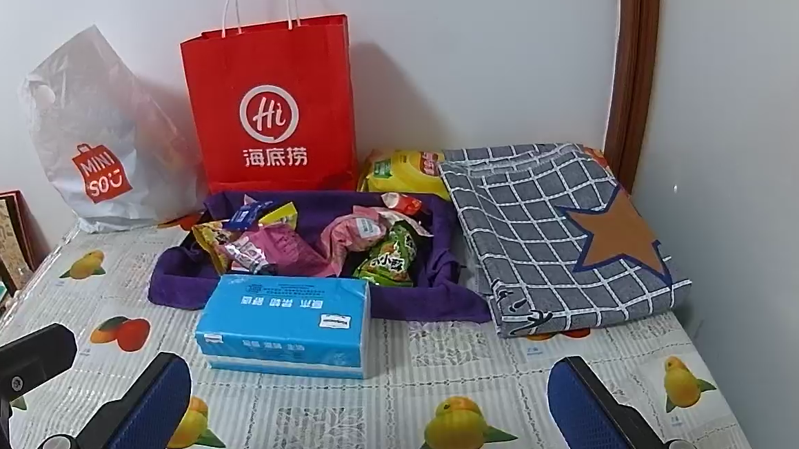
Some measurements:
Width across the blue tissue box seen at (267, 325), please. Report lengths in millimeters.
About 92 mm.

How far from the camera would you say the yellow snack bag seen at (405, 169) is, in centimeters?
About 63.3 cm.

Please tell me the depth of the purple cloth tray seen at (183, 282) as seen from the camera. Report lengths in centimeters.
About 44.7 cm.

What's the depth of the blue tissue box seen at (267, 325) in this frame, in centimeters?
About 36.1 cm.

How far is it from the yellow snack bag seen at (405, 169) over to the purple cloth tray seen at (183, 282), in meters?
About 0.357 m.

